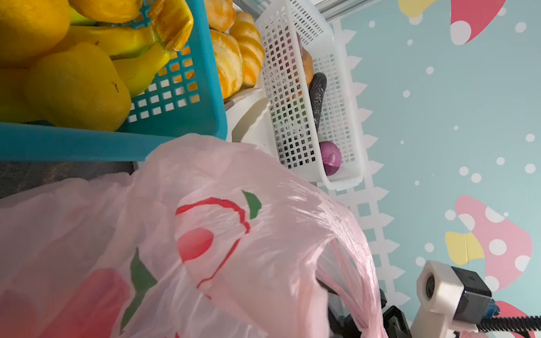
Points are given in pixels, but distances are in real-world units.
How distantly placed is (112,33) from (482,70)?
62.5 centimetres

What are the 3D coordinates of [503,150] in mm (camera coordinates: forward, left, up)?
(518, -472, 37)

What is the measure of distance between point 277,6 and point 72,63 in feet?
1.257

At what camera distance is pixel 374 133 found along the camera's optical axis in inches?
26.19

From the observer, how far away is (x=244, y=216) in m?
0.149

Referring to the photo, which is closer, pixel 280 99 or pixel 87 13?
pixel 87 13

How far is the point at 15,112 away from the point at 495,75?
70.1 centimetres

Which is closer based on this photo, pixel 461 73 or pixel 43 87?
pixel 43 87

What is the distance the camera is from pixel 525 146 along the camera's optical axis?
0.498m

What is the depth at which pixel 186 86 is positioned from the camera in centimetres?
29.5

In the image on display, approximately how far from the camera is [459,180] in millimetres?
562

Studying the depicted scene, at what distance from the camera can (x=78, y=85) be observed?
0.715 feet

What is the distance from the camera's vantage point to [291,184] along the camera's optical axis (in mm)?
158

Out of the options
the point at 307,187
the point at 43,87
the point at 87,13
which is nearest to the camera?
the point at 307,187

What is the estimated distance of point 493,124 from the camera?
52.9 cm

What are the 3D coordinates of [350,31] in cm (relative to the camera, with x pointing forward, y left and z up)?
(69.5, -19.7, 30.8)

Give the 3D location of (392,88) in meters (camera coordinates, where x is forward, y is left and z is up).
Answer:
(0.641, -0.283, 0.172)

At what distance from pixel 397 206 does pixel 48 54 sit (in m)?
0.618

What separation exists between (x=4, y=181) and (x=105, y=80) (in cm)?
10.1

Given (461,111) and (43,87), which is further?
(461,111)

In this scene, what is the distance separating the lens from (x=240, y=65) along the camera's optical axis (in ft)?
1.445

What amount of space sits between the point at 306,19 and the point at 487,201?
0.518 m

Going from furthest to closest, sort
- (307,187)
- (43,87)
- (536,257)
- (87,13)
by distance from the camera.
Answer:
(536,257)
(87,13)
(43,87)
(307,187)
